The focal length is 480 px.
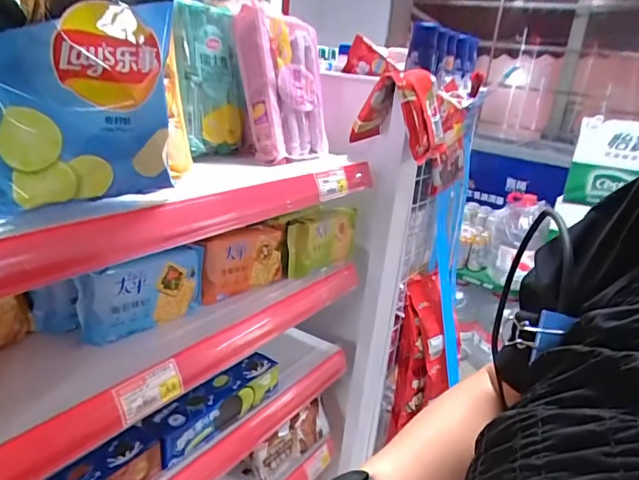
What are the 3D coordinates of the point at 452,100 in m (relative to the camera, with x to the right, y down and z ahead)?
(0.228, -0.239, 0.829)

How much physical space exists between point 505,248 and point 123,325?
5.593ft

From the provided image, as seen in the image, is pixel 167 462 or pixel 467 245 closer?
pixel 167 462

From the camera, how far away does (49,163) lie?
14.03 inches

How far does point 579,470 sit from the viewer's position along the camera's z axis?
0.16 m

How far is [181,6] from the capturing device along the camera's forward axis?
0.61 m

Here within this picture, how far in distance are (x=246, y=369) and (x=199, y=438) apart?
11.7 cm

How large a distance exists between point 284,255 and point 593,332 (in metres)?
0.58

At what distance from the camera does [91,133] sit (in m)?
0.36

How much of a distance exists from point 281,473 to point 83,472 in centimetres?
39.8

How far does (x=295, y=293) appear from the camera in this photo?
0.72 metres

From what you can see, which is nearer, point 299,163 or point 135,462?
point 135,462

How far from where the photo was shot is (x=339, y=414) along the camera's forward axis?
0.96 m

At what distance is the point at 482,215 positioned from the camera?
2168 millimetres

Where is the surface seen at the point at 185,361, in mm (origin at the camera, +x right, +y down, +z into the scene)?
(-150, 136, 542)

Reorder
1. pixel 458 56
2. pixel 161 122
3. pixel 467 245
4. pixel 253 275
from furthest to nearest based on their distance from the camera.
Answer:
pixel 467 245, pixel 458 56, pixel 253 275, pixel 161 122

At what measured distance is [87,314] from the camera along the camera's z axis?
52.2 cm

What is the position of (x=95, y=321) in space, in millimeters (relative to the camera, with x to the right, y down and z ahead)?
(-242, 88, 525)

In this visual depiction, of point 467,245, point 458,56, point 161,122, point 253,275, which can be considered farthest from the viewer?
point 467,245

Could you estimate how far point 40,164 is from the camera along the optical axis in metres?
0.35

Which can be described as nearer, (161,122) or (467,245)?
(161,122)

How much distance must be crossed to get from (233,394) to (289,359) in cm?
18.1

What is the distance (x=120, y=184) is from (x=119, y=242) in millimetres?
52
